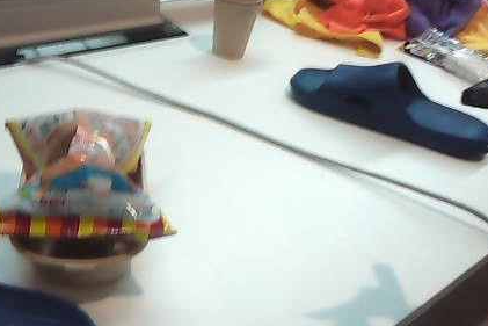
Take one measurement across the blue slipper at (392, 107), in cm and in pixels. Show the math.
True size: about 10.2 cm
Opposite edges: (385, 132), (406, 66)
Apparent size = sqrt((406 - 385)^2 + (132 - 66)^2) = 69 px
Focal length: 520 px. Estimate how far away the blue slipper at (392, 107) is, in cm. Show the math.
Depth = focal length * true size / apparent size = 520 * 10.2 / 69 = 76.9 cm
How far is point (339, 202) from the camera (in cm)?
59.3
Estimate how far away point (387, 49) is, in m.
0.980
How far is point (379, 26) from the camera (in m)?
1.004
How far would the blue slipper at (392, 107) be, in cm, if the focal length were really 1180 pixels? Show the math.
Depth = focal length * true size / apparent size = 1180 * 10.2 / 69 = 174.4 cm
